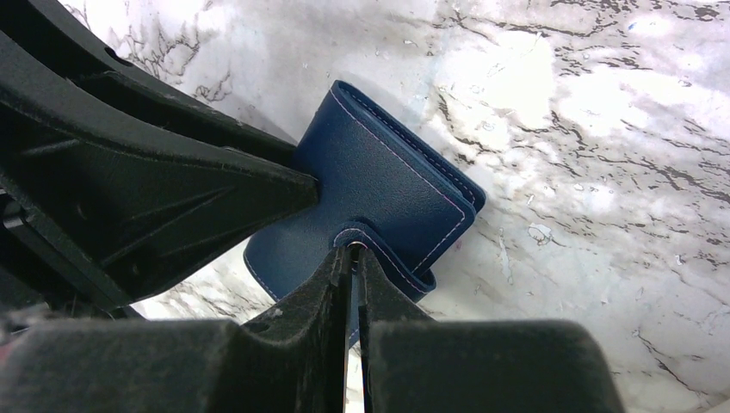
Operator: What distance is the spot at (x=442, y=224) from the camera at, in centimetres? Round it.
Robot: 13 centimetres
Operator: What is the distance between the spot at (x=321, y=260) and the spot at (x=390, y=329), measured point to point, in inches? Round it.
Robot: 5 inches
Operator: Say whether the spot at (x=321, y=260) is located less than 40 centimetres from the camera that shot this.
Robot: yes
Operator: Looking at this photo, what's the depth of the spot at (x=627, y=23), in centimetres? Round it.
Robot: 11 centimetres
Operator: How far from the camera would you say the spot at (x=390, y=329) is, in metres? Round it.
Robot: 0.03 metres
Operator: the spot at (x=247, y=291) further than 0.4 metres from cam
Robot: no
